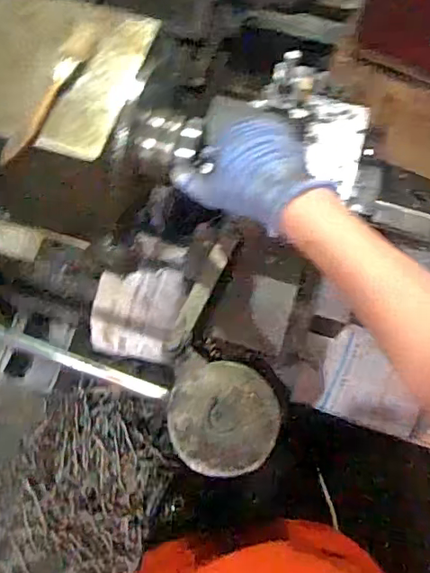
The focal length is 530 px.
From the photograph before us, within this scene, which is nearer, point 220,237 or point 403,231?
point 220,237

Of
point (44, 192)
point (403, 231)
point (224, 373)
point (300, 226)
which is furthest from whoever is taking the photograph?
point (44, 192)

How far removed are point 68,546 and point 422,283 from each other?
45.56 inches

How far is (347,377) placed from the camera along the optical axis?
64.9 centimetres

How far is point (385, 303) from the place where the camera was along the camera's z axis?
377mm

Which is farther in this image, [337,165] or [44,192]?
[44,192]

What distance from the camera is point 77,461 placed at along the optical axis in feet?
4.152

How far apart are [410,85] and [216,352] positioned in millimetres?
432

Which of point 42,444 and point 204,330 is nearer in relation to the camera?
point 204,330

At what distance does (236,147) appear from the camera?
430 mm

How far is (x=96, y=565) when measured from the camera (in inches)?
47.54

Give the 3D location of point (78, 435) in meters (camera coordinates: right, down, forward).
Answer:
(-0.330, 0.360, 1.283)

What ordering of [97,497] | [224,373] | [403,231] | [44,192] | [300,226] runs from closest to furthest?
1. [300,226]
2. [224,373]
3. [403,231]
4. [44,192]
5. [97,497]

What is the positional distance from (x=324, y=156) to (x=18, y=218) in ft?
1.333

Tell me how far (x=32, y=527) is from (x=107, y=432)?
0.943 feet

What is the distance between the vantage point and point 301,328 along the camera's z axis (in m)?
0.552

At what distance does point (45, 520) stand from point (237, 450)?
969mm

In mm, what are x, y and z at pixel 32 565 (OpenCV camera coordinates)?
(-420, 642, 1230)

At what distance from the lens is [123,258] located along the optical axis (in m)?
0.669

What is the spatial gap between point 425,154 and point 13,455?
1.149 metres

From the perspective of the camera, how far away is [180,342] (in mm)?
504

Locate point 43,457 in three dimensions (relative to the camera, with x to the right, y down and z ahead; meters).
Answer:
(-0.416, 0.414, 1.287)

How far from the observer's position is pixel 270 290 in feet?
1.727
